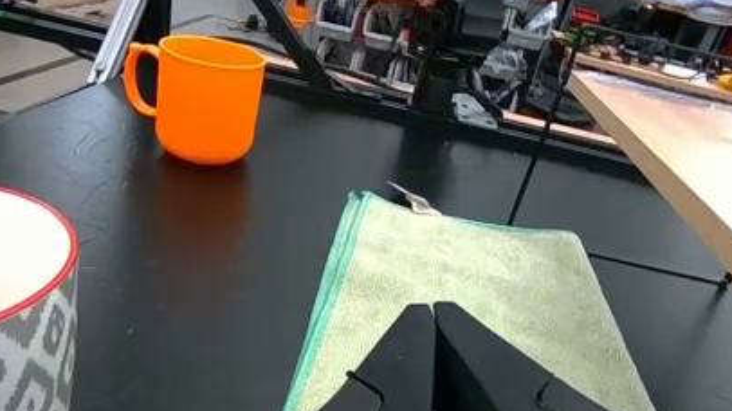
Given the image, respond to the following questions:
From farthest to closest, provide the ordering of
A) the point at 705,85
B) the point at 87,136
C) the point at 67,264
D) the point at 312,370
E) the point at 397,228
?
the point at 705,85 → the point at 87,136 → the point at 397,228 → the point at 312,370 → the point at 67,264

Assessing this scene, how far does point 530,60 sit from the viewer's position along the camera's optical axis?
2337 millimetres

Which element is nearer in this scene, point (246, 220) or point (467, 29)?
point (246, 220)

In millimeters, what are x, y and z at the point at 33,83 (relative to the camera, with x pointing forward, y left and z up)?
(2951, 1667, 608)

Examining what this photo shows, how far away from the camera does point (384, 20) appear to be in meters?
2.353

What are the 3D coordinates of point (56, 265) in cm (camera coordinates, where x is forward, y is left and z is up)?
(17.5, 9.3, -1.8)

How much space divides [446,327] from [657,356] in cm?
35.4

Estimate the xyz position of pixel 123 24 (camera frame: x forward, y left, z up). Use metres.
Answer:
(0.681, 0.279, 0.208)

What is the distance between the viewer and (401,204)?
51.0 cm

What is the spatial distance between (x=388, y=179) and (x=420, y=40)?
0.845 ft

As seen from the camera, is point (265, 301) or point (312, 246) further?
point (312, 246)

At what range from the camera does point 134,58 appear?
19.56 inches

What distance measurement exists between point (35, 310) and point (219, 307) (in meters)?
0.182

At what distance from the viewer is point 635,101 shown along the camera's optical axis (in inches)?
14.79

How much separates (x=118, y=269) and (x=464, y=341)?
0.315m

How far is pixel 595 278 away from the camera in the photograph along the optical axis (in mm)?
441

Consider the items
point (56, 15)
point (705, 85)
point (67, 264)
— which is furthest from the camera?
point (705, 85)

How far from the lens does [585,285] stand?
42.9 cm

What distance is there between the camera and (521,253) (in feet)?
1.509

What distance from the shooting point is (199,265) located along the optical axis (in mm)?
372

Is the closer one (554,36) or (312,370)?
(312,370)

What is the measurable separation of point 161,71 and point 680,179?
15.08 inches

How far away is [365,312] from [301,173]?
206mm
